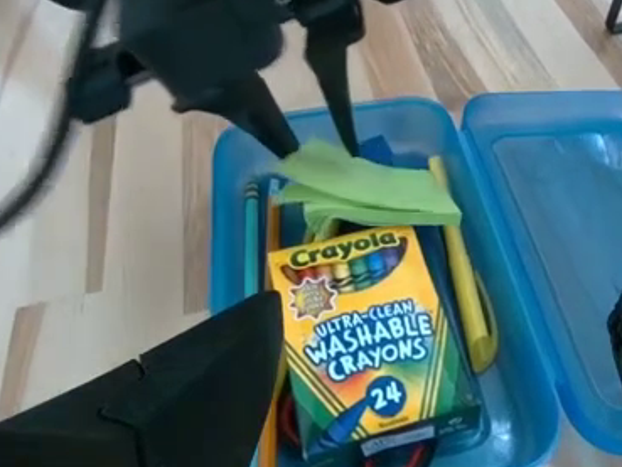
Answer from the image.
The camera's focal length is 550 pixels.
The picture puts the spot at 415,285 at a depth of 24.6 cm.
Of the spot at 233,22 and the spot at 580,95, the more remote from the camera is the spot at 580,95.
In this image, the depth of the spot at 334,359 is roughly 23.2 cm.
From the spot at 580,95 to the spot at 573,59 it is 7.5 cm.
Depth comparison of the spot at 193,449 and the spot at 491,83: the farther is the spot at 491,83.
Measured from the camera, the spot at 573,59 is 39.3 cm away.
